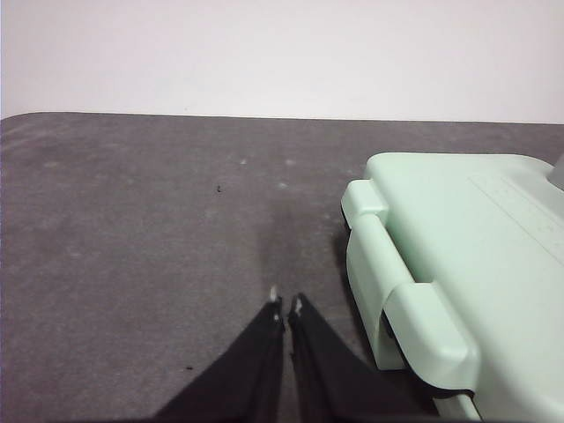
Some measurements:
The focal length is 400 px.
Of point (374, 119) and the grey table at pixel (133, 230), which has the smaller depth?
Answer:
The grey table at pixel (133, 230).
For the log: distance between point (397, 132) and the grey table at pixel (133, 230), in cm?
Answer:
46.5 centimeters.
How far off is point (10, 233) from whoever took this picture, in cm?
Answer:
36.2 centimeters.
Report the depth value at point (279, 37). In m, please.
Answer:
0.639 meters.
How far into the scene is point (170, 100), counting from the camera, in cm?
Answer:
67.1 centimeters.
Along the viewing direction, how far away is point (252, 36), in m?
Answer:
0.633 meters.
